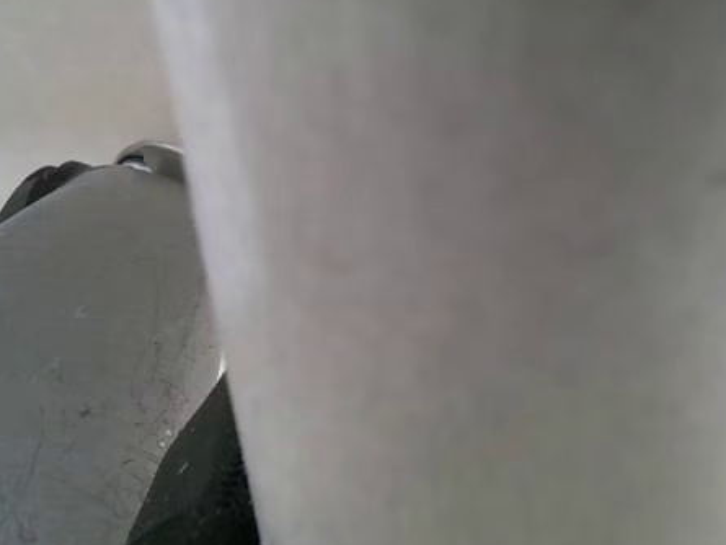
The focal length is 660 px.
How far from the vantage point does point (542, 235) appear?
0.159 ft

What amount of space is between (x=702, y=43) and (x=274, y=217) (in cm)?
3.4

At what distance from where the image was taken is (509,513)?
0.191 feet

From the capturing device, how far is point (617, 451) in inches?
2.18

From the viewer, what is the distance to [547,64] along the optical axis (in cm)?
4.4

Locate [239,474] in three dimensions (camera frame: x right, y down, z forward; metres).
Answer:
(-0.012, 0.020, 0.068)

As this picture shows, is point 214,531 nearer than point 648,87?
No

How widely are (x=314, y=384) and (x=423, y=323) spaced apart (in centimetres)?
1.2

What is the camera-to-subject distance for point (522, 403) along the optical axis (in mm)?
54

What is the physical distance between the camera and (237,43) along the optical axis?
1.96 inches

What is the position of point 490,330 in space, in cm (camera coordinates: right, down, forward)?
(1.0, 0.5, 5.2)

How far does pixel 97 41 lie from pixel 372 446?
59.6 centimetres

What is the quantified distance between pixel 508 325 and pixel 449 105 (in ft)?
0.06

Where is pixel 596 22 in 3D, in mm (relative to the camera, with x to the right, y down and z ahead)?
(16, -17, 42)

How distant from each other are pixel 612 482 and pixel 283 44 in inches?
1.76

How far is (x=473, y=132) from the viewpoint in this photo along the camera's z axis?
0.05m

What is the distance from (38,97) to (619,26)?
633mm

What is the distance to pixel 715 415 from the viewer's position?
5.4 cm

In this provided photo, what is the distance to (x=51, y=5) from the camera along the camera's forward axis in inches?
21.98
